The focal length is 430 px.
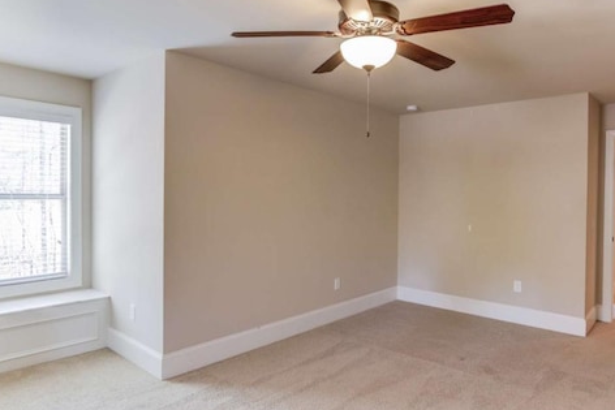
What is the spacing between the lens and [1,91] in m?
3.74

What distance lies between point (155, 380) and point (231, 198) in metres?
1.50

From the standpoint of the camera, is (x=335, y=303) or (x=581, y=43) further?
(x=335, y=303)

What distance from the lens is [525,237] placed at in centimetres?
459

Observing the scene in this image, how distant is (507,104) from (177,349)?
4.10 metres

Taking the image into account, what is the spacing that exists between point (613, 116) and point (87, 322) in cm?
566

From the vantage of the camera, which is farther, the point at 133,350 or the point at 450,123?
the point at 450,123

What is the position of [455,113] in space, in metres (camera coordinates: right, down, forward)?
(1.78, -1.10, 5.10)

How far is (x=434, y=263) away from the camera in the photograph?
210 inches

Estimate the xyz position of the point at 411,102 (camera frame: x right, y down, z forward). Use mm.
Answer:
(1165, -1152, 4777)

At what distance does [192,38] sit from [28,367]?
2846mm

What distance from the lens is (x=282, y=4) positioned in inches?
93.5

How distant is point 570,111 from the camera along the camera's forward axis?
422 cm

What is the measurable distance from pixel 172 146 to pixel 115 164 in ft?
2.81

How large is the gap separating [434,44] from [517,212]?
257 centimetres

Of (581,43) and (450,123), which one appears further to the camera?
(450,123)

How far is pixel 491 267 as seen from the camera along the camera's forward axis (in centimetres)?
484

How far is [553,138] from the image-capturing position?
4.37 meters

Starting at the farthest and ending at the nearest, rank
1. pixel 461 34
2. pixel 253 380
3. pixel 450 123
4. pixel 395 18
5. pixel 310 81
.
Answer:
pixel 450 123, pixel 310 81, pixel 253 380, pixel 461 34, pixel 395 18

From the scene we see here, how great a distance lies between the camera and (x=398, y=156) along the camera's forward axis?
5.62 m

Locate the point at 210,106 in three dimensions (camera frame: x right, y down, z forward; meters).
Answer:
(-0.78, -0.80, 3.55)

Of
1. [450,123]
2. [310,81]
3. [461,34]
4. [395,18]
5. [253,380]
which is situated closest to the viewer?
[395,18]

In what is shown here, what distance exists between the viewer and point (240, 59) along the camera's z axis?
3401mm
